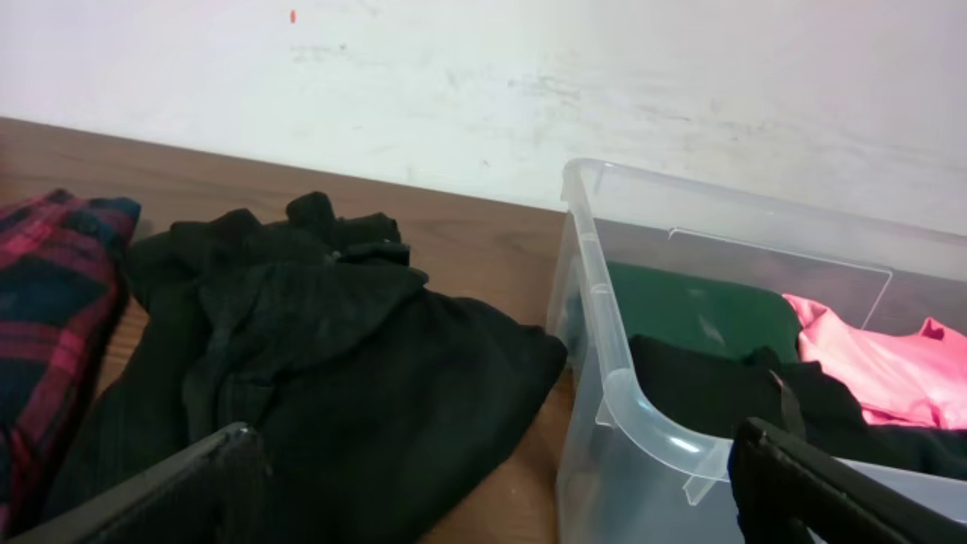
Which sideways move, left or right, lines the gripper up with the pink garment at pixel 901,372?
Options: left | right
right
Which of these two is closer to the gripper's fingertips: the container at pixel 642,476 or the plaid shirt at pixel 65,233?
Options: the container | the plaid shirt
the container
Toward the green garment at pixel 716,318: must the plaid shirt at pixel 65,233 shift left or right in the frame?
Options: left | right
right
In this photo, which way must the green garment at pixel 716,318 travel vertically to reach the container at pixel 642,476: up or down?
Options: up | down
down
